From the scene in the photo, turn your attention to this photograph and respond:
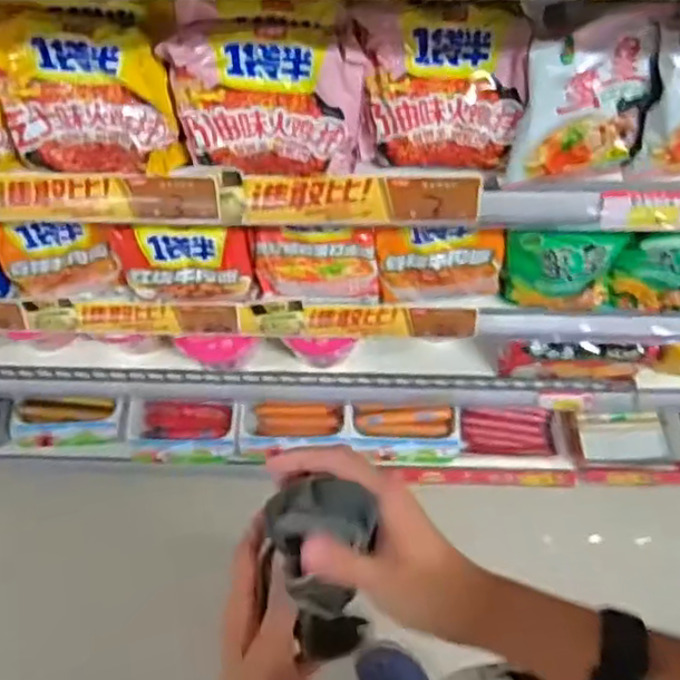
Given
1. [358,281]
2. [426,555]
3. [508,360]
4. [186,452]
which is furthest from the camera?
[186,452]

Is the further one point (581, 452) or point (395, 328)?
point (581, 452)

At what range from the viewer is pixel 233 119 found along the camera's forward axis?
1.869 ft

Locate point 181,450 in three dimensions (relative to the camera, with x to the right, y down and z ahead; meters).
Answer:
(-0.300, 0.200, 1.383)

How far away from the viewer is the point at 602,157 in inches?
24.16

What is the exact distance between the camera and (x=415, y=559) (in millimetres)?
488

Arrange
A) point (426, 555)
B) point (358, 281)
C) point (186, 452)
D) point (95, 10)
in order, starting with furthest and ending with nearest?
point (186, 452), point (358, 281), point (95, 10), point (426, 555)

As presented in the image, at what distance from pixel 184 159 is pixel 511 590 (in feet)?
1.38

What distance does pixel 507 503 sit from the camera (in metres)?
1.59

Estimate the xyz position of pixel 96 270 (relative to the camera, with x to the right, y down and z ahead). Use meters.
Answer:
(-0.296, -0.087, 0.849)

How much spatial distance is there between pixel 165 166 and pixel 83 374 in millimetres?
662

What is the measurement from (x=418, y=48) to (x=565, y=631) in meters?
0.43

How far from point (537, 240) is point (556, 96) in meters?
0.25

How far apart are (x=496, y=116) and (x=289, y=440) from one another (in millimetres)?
935

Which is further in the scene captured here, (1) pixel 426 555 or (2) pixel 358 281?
(2) pixel 358 281

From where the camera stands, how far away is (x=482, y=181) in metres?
0.62

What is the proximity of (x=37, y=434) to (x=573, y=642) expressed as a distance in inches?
48.24

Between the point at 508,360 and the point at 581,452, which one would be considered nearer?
the point at 508,360

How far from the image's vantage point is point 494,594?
48.5 centimetres

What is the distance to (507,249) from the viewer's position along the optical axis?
0.81 m

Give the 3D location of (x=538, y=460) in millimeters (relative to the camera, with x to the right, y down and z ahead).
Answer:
(391, 228, 1466)

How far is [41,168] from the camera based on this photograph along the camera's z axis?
622 millimetres

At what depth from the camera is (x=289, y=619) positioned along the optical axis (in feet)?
1.63
